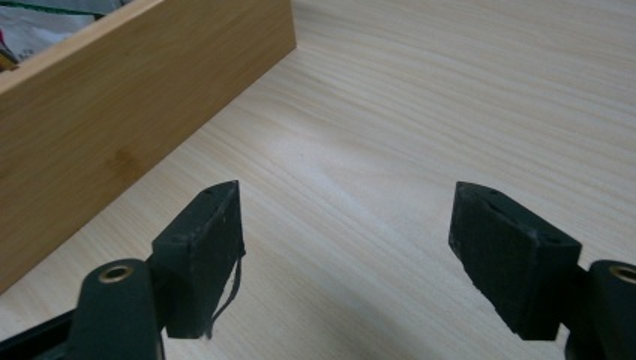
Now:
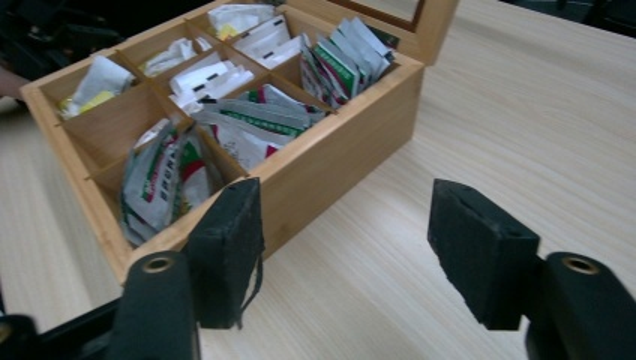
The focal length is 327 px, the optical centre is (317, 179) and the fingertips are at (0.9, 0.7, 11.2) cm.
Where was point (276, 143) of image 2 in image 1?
[75, 32]
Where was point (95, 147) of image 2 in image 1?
out of view
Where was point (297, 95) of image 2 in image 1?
out of view
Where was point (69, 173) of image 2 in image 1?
out of view
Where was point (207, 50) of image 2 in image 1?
out of view
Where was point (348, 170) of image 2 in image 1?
[208, 78]
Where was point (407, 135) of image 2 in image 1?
[289, 44]
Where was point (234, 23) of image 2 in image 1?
out of view
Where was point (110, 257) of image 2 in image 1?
out of view
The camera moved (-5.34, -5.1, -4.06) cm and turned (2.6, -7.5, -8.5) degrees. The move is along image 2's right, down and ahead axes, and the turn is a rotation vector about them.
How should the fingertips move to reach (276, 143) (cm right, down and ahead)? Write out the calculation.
In image 1: (75, 32)
Lens distortion: small
Without the rotation = (75, 32) rotated by (-2.6, 7.5, 8.5) degrees = (160, 32)
Shift in x = 160 − 276 = -116 px
Pixels from centre = 160 − 317 = -157 px
Depth = (focal length × move right − pixels from centre × move ahead) / shift = (327 × (-5.34) − (-157) × (-4.06)) / (-116) = (-1746.18 − 637.42) / (-116) = -2383.6 / (-116) = 20.5 cm
Right of the camera = (x − centre x) × depth / focal length = (276 − 317) × 20.5 / 327 = -2.6 cm
Down from the camera = (y − centre y) × depth / focal length = (143 − 179) × 20.5 / 327 = -2.3 cm
From the fingertips = (right, down, depth) − fingertips = (-2.6, -2.3, 20.5) − (0.9, 0.7, 11.2) = (-3.5, -3.0, 9.3) cm
If I closed now, would that point be between the fingertips? no
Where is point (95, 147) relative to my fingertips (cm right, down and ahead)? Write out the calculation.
In image 1: out of view, so can't triangulate
Depth ≈ 25.3 cm
Right of the camera ≈ -17.4 cm
Down from the camera ≈ -2.5 cm
From the fingertips = (right, down, depth) − fingertips = (-17.4, -2.5, 25.3) − (0.9, 0.7, 11.2) = (-18.3, -3.2, 14.1) cm
If I closed now, would that point be between the fingertips? no
